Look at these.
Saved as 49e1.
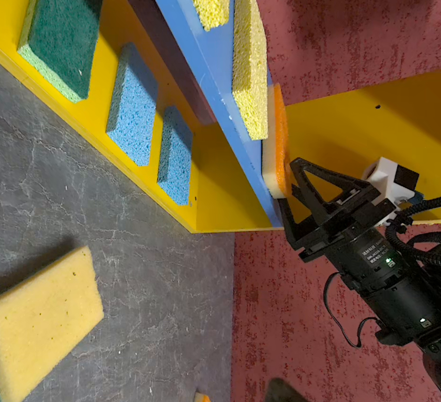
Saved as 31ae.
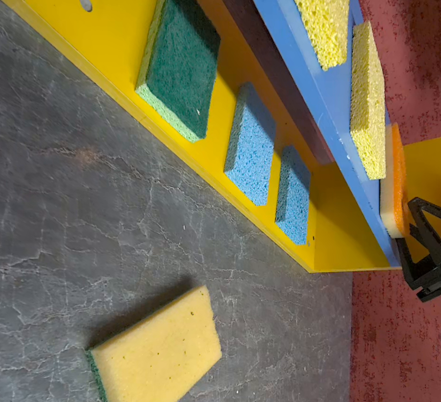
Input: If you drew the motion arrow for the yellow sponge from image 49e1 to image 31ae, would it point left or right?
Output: right
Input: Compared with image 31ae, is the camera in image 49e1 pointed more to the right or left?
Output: right
